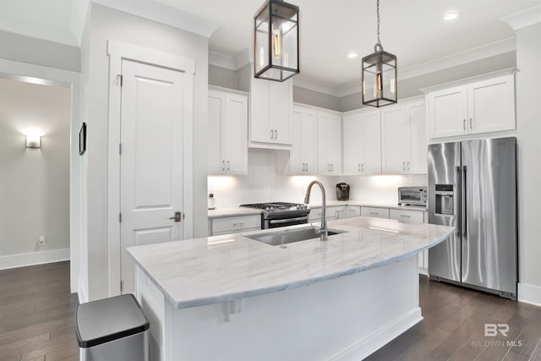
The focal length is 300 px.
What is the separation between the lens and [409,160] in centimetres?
431

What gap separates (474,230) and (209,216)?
306 cm

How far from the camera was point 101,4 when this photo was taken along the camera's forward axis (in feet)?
8.52

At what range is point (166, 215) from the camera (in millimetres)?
2920

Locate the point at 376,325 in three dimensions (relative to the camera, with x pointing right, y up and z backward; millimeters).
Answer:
(811, -1105, -2273)

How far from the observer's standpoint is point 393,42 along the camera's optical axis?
367 centimetres

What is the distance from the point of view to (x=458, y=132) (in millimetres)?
3629

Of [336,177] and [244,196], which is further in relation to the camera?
[336,177]

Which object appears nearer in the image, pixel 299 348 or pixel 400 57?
pixel 299 348

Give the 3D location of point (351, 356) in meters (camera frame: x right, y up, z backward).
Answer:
(0.56, -1.22, -2.06)

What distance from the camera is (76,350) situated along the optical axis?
231cm

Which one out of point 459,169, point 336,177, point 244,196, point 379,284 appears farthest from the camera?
point 336,177

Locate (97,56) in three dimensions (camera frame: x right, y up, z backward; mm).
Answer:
(-1508, 1084, -2594)

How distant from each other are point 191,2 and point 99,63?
102 cm

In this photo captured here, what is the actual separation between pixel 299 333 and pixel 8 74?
11.7 ft

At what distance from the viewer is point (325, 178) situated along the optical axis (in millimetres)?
5383

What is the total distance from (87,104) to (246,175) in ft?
7.27

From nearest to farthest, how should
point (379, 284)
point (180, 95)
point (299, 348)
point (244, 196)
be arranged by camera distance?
point (299, 348), point (379, 284), point (180, 95), point (244, 196)

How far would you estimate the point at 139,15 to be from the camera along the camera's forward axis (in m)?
2.79

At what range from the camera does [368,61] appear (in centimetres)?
214

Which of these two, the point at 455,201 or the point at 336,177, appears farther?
the point at 336,177

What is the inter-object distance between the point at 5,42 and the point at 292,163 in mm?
3494

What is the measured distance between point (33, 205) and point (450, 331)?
5.71 m
